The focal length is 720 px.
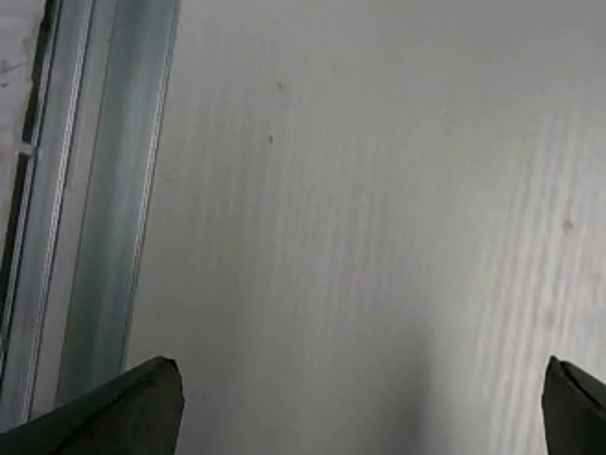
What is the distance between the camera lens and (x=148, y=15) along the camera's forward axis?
0.25 meters

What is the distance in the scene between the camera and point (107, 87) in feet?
0.80

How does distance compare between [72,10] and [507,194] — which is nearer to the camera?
[507,194]

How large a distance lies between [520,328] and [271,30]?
12.5cm

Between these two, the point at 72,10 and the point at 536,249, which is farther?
the point at 72,10

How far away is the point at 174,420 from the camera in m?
0.15

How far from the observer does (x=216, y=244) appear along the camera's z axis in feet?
0.78

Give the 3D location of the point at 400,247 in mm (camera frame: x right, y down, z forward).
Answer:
(31, 7, 229)

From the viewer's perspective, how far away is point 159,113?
9.54 inches

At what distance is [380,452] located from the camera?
0.22 metres

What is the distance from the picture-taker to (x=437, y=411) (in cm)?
22.2

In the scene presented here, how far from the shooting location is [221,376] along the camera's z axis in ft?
0.76

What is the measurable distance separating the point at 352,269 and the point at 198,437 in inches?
2.86

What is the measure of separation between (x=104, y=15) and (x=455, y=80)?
0.376 feet

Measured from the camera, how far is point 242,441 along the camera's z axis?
0.23 metres

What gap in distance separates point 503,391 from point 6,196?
16.8cm

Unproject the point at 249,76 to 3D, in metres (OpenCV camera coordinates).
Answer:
(-0.016, -0.048, 0.241)

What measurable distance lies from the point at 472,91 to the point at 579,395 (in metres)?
0.13

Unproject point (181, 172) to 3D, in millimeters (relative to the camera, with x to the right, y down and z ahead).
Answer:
(-38, -17, 240)
